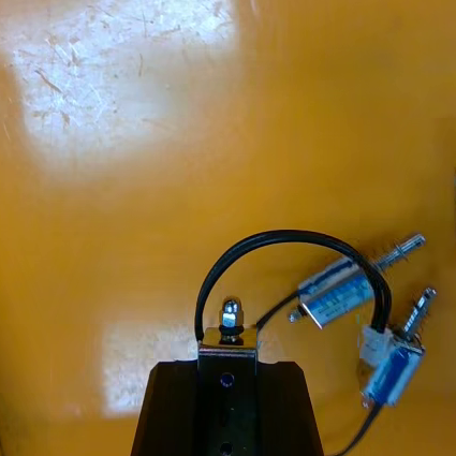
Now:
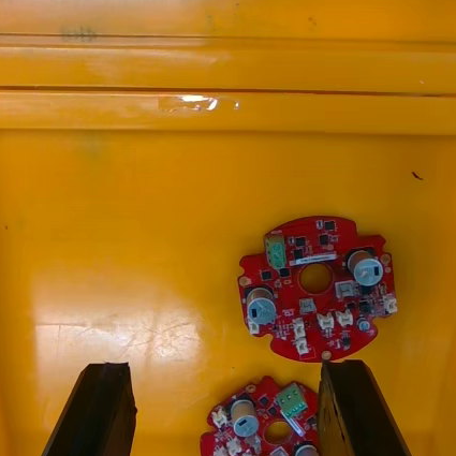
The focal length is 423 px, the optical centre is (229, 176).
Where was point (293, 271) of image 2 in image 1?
out of view
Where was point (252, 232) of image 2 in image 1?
out of view
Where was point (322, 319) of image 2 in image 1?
out of view
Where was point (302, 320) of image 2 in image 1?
out of view
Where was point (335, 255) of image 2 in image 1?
out of view
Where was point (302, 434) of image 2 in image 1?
out of view
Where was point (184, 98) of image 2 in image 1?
out of view
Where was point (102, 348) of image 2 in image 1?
out of view
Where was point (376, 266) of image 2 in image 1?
out of view
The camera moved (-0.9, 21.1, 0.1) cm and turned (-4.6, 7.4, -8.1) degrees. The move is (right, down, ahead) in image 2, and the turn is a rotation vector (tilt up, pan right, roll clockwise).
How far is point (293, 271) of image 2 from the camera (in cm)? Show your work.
Same point in image 1: out of view, so can't triangulate
Estimated depth: about 24.9 cm
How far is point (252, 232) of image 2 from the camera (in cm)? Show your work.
Same point in image 1: out of view, so can't triangulate
Estimated depth: about 24.8 cm
